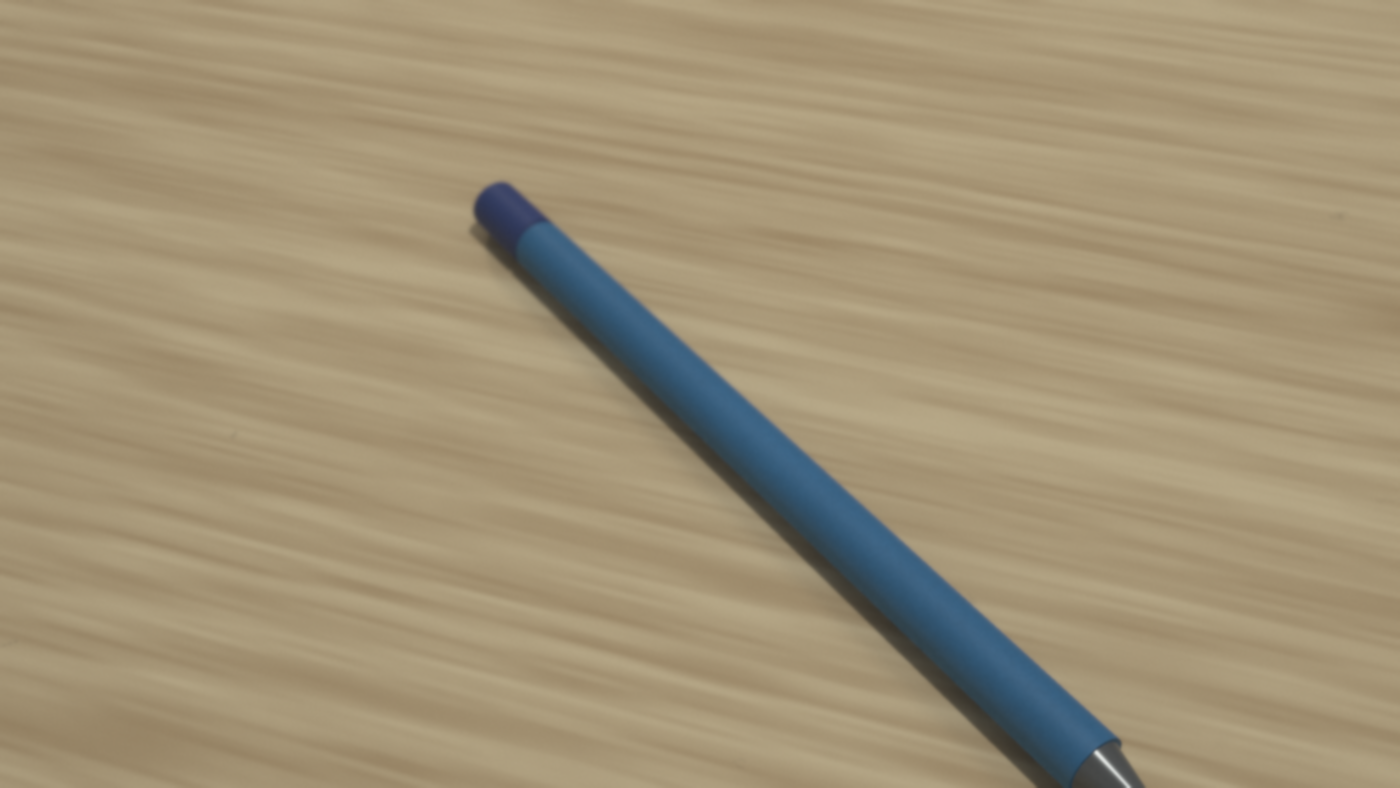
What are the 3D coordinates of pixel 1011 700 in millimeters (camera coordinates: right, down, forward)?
(34, 33, 174)

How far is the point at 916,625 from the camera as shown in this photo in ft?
0.60

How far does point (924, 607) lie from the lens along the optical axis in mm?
183

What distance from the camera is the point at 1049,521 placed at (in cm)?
20.1

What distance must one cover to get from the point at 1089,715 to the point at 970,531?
0.04 metres

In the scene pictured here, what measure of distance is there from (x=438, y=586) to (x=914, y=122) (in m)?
0.12

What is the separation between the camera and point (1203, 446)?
21.0cm

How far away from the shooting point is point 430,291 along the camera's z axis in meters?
0.24

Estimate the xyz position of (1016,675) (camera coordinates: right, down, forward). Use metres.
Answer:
(0.034, 0.030, 0.175)

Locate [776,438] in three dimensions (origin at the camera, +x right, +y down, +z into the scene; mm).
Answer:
(10, 6, 202)

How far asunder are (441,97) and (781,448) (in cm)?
11.0

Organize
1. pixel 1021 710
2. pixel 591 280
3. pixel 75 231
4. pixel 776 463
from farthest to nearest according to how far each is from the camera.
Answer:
pixel 75 231 > pixel 591 280 > pixel 776 463 > pixel 1021 710

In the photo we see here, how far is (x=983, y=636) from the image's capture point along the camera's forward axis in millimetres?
179

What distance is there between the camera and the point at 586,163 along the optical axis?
0.26 m

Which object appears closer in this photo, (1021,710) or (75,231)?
(1021,710)

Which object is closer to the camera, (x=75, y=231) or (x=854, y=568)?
(x=854, y=568)

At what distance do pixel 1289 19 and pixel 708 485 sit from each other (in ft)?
0.50

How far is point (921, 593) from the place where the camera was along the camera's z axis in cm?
18.4

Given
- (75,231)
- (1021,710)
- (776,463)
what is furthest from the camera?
(75,231)

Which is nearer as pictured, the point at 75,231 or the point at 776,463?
the point at 776,463

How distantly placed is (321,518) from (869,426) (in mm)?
72

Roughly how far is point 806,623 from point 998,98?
11.8 centimetres

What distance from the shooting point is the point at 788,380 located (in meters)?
0.22
